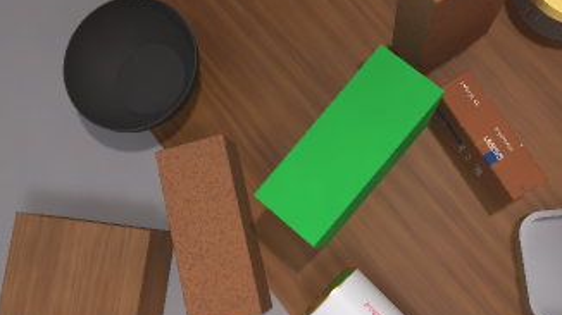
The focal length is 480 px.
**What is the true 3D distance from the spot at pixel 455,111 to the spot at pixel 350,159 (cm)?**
9.3 cm

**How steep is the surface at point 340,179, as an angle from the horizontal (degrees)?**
0°

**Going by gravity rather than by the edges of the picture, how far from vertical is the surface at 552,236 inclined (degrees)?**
90°

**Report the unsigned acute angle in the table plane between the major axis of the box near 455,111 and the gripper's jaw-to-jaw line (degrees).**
58°

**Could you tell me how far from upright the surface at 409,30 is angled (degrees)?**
0°

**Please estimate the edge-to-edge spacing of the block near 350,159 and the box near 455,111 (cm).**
0.9 cm

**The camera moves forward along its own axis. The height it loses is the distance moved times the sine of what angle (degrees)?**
75°

